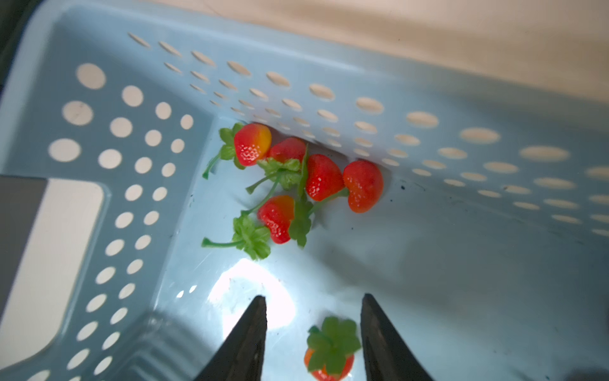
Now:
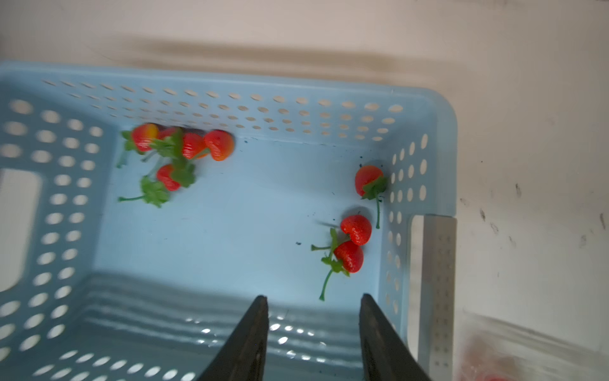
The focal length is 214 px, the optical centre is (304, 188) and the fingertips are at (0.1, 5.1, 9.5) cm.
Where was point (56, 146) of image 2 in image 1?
[133, 143]
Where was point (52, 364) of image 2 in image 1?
out of view
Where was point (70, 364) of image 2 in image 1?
out of view
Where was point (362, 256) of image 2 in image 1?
out of view
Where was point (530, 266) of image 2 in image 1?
out of view
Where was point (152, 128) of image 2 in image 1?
[265, 135]
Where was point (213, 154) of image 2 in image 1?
[352, 200]
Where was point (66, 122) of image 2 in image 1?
[151, 107]
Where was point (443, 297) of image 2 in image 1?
out of view
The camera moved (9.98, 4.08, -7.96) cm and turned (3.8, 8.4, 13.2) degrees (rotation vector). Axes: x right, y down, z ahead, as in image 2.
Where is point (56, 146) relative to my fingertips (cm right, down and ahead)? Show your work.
In image 1: (133, 143)
Lens distortion: small
Without the rotation = (133, 143) rotated by (-3.8, -8.4, -13.2) degrees = (71, 202)
Parallax in y = 202 - 146 = 56 px
Pixels from centre = 202 - 188 = 14 px
Depth = (focal length * move down - pixels from centre * move ahead) / parallax = (214 * 4.08 - 14 * (-7.96)) / 56 = (873.12 - (-111.44)) / 56 = 984.56 / 56 = 17.6 cm
Right of the camera ≈ -20.5 cm
Down from the camera ≈ -3.3 cm
Offset = (right, down, depth) - fingertips = (-20.5, -3.3, 17.6) - (0.1, 5.1, 9.5) = (-20.6, -8.4, 8.1) cm
Is that point where the fingertips would close? no
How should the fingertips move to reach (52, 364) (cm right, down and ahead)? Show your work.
In image 1: out of view, so can't triangulate
Depth ≈ 17.7 cm
Right of the camera ≈ -20.9 cm
Down from the camera ≈ 13.6 cm
Offset = (right, down, depth) - fingertips = (-20.9, 13.6, 17.7) - (0.1, 5.1, 9.5) = (-21.0, 8.5, 8.2) cm
Is that point where the fingertips would close? no
